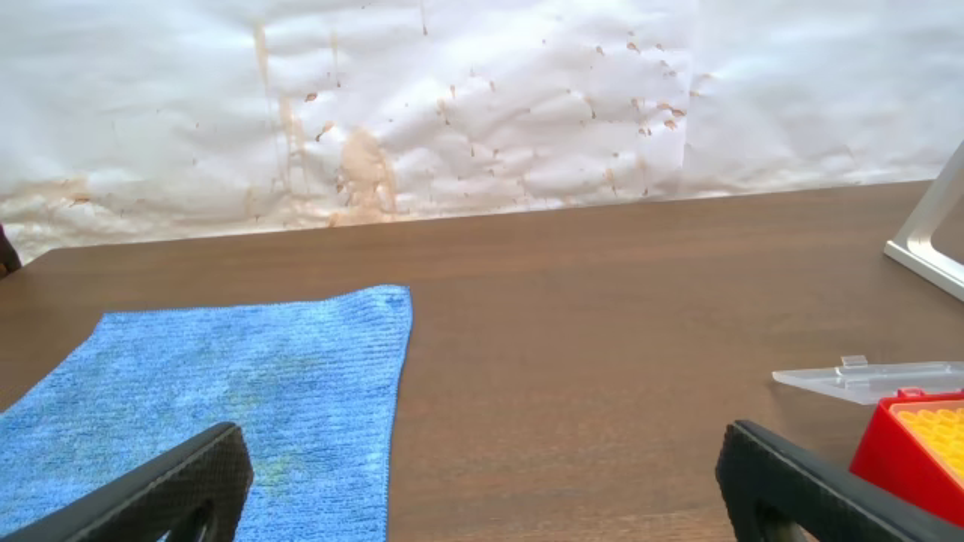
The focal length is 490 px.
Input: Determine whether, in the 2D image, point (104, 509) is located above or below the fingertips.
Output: Below
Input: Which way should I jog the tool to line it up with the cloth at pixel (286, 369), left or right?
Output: Left
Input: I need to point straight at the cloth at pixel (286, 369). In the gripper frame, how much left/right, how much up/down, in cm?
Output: Left by 15.8 cm and down by 16.1 cm
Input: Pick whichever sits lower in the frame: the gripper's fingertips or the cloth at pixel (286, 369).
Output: The gripper's fingertips
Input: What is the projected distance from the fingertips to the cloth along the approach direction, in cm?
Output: About 22.3 cm
